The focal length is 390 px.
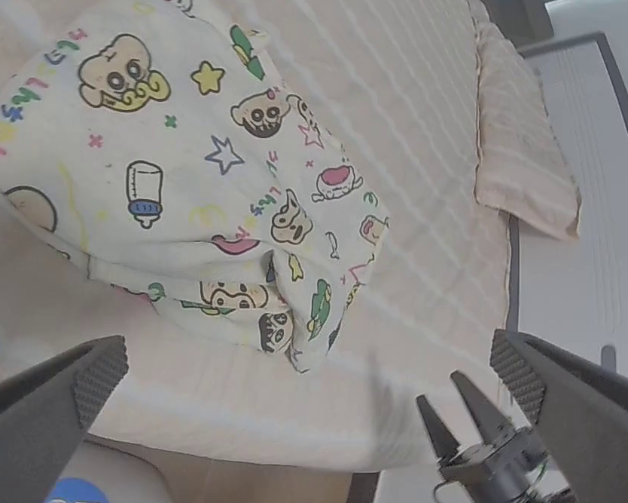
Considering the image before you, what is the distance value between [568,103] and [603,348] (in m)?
0.840

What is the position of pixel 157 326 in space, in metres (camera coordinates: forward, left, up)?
(0.238, 0.096, -0.049)

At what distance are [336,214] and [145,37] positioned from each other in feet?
0.721

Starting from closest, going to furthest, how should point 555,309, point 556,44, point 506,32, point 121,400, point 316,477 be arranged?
point 121,400 → point 555,309 → point 316,477 → point 556,44 → point 506,32

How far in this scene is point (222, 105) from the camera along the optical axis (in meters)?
0.231

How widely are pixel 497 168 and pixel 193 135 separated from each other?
83.0cm

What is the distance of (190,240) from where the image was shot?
229 millimetres

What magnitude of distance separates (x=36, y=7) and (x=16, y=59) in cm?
3.5

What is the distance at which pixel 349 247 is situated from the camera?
0.365 meters

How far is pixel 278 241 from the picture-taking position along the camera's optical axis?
0.293m

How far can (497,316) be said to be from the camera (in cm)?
93.7

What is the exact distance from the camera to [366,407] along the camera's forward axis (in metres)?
0.435

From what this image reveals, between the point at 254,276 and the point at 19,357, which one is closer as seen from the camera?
the point at 19,357

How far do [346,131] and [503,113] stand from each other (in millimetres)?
704

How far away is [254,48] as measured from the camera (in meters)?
0.267

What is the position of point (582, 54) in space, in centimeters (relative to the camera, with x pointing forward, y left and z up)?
(119.2, -105.7, 69.8)

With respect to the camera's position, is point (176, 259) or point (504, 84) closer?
point (176, 259)

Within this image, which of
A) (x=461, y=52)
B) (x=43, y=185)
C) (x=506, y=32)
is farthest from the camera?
(x=506, y=32)

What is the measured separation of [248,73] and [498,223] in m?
0.938

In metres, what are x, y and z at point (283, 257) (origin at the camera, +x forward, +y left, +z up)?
(0.256, 0.020, -0.004)

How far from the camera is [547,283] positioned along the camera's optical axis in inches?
39.56

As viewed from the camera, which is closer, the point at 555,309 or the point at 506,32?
the point at 555,309

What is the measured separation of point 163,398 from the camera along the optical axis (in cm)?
24.7
